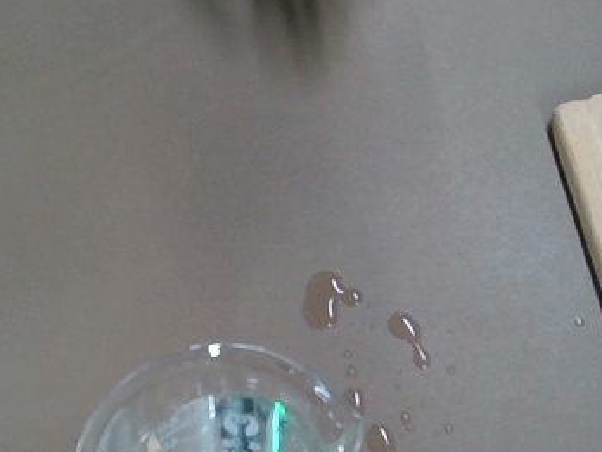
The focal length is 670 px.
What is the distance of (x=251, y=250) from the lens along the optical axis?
0.35m

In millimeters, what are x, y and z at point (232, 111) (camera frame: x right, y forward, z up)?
(-38, 375, 63)

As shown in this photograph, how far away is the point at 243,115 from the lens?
37.3 cm

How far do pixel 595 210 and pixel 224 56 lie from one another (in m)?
0.21

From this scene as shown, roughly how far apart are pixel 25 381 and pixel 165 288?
0.09 m

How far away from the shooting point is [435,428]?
30.9 centimetres

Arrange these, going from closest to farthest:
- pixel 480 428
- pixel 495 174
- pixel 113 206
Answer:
pixel 480 428 → pixel 495 174 → pixel 113 206

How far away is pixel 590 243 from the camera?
0.31 m

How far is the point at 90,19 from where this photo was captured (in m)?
0.41

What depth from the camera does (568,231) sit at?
32.4 centimetres

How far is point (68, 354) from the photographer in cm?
35.0

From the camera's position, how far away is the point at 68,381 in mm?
346

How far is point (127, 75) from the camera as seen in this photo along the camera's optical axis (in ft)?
1.29

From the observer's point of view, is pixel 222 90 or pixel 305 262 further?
pixel 222 90

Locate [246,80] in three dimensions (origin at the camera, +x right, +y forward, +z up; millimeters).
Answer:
(-31, 379, 81)

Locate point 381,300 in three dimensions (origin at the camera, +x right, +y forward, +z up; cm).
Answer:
(3.9, 33.0, -3.7)

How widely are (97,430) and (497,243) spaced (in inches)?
9.11

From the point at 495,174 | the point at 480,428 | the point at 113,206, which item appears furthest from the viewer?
the point at 113,206

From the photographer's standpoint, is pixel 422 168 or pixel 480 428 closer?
pixel 480 428

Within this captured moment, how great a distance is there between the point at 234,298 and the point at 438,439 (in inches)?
4.76

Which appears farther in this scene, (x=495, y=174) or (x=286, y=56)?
(x=286, y=56)

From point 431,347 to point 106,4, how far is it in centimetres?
28.1

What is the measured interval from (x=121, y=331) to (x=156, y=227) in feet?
0.19
